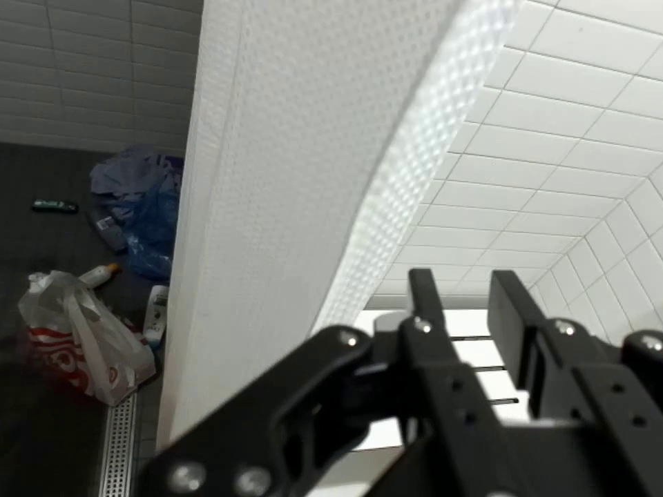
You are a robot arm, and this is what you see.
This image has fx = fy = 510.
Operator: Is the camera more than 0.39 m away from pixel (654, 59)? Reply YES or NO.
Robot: YES
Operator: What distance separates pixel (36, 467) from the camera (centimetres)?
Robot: 136.6 cm
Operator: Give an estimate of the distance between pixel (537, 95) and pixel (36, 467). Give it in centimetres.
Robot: 146.9 cm
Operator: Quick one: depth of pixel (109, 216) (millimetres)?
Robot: 1829 mm
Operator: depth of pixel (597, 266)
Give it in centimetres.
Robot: 113.0 cm
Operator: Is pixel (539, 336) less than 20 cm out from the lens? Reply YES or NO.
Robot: YES
